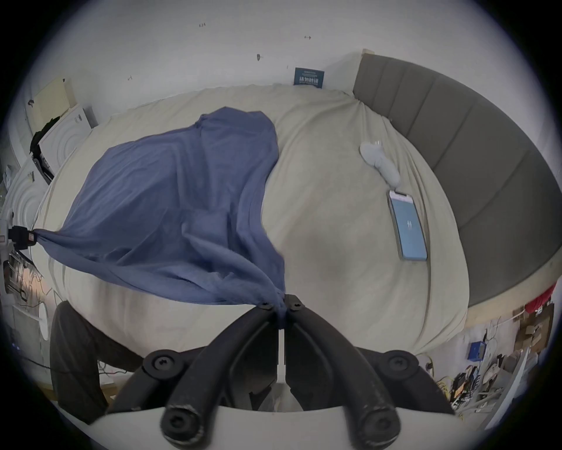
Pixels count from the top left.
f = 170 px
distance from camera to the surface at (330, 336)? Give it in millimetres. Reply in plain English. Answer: Maybe 61 mm.
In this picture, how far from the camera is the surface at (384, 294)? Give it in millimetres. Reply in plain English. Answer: 193 mm.
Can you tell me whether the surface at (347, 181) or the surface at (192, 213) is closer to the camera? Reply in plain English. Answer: That's the surface at (192, 213).
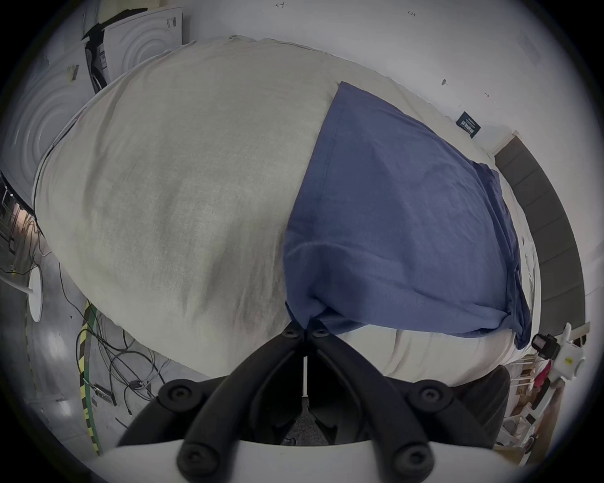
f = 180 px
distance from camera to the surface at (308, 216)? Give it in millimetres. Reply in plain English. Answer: Maybe 156 mm.
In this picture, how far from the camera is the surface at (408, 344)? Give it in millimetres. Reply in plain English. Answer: 145 mm.
